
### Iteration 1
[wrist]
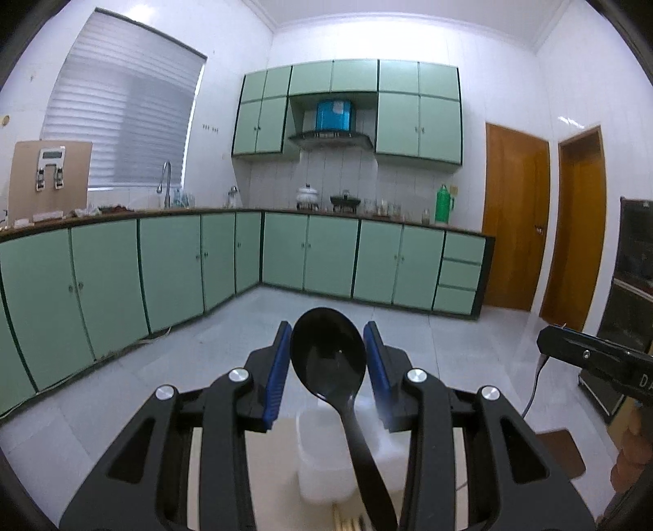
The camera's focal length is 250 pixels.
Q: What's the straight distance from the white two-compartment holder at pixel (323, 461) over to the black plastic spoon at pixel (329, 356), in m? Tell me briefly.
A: I'd say 0.12 m.
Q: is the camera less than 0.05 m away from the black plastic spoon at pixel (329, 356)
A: no
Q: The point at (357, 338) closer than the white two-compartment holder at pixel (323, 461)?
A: yes
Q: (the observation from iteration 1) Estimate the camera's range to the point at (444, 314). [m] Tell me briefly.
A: Roughly 2.03 m.
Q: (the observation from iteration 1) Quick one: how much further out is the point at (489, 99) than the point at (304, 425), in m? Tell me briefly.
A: Roughly 1.69 m.

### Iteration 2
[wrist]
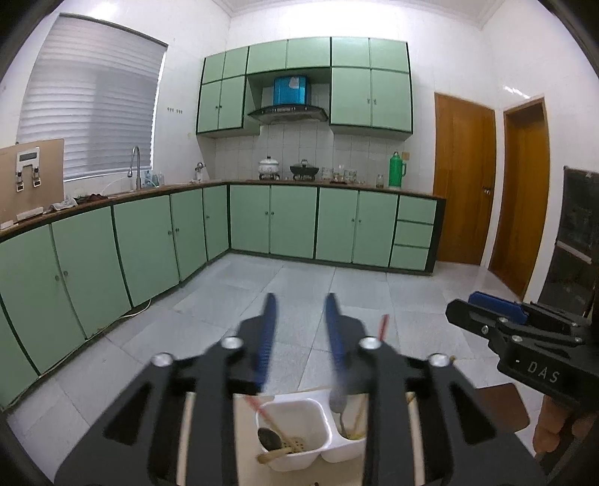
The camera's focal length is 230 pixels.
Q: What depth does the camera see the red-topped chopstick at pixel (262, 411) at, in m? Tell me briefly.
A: Looks like 0.20 m.
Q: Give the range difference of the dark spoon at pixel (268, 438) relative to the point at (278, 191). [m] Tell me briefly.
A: Looks like -1.94 m.
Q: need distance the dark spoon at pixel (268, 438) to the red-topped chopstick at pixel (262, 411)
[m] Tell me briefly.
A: Best guess: 0.04 m.
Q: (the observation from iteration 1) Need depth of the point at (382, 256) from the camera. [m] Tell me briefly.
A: Somewhere near 2.06 m.

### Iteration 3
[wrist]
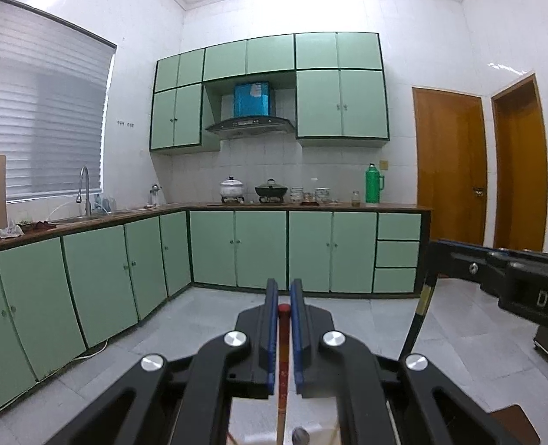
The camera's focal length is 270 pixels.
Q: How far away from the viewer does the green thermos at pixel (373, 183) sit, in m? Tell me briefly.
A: 2.00 m.
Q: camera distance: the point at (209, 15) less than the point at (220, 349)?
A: no
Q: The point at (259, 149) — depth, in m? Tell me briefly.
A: 2.68 m, roughly.

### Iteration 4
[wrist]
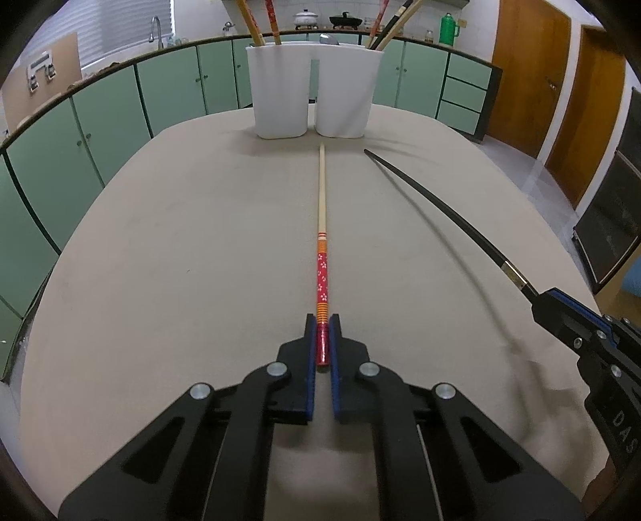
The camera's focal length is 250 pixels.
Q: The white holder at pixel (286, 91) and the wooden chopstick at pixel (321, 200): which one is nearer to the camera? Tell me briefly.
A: The wooden chopstick.
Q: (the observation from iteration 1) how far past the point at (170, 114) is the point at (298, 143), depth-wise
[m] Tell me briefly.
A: The point at (298, 143) sits 0.84 m further back.
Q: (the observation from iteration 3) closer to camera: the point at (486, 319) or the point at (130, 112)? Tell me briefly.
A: The point at (486, 319) sits closer.
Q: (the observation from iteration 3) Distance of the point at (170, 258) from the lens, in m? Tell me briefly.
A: Maybe 2.08 m.
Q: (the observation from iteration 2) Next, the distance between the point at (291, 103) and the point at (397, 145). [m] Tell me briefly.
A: Approximately 1.22 m.
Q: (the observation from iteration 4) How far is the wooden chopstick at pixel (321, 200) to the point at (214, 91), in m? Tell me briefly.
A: I'd say 1.88 m.
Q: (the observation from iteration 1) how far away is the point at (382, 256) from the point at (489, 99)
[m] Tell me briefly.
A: The distance is about 2.22 m.
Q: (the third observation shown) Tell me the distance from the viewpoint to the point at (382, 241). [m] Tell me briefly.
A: The point at (382, 241) sits about 1.99 m away.
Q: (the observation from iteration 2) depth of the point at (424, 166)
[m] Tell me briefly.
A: Roughly 2.18 m.
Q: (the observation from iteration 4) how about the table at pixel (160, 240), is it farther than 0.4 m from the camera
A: no
